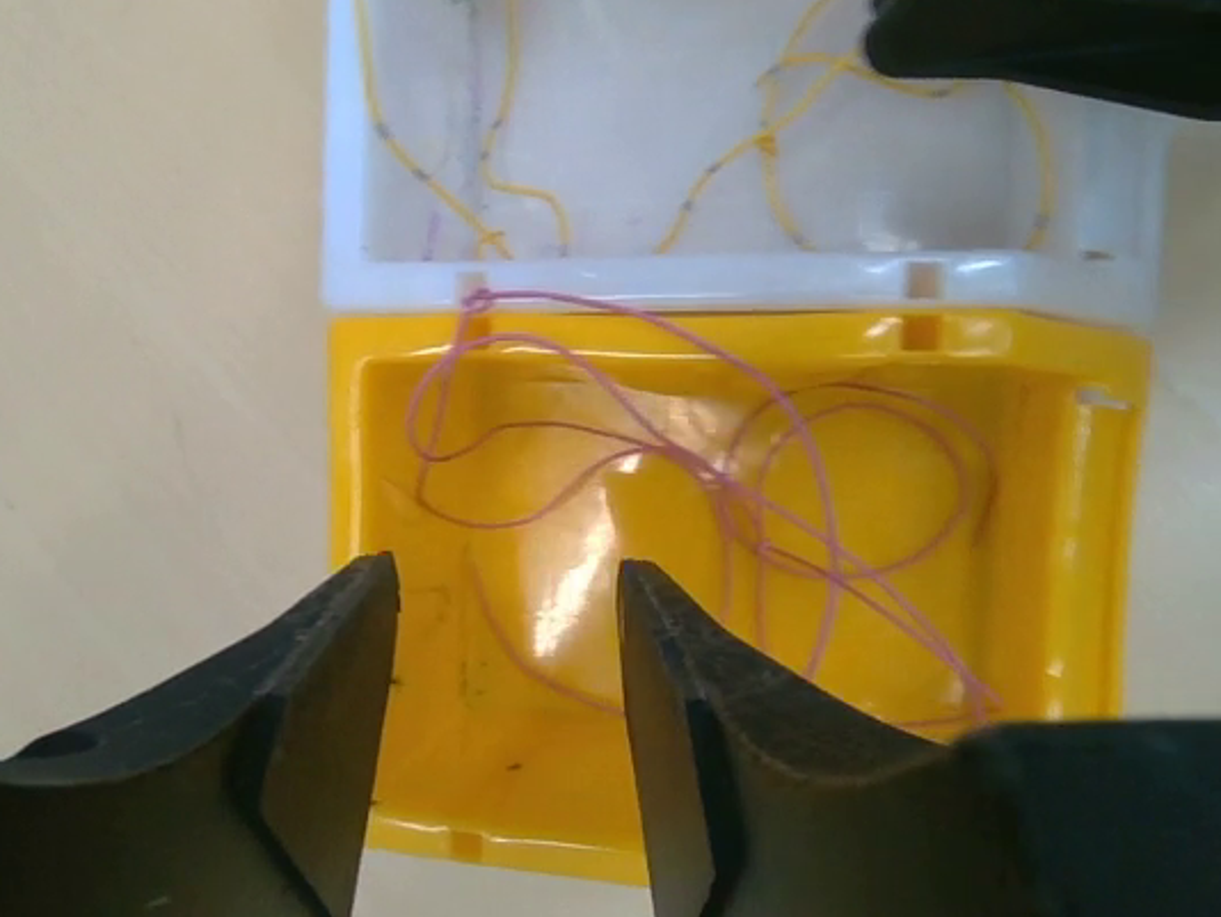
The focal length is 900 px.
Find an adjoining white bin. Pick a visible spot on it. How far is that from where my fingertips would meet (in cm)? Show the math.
Where the fingertips would meet: at (503, 574), depth ≈ 14.9 cm
Adjoining white bin: at (652, 28), depth ≈ 24.8 cm
Ahead = object depth − fingertip depth = 24.8 − 14.9 = 9.9 cm
Right of the fingertips ≈ 3.8 cm
Down from the fingertips ≈ -14.1 cm
Straight-line distance = √(ahead² + right² + down²) = √(9.9² + 3.8² + (-14.1)²) = 17.6 cm
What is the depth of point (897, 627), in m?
0.241
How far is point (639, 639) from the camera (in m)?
0.127
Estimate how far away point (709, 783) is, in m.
0.076
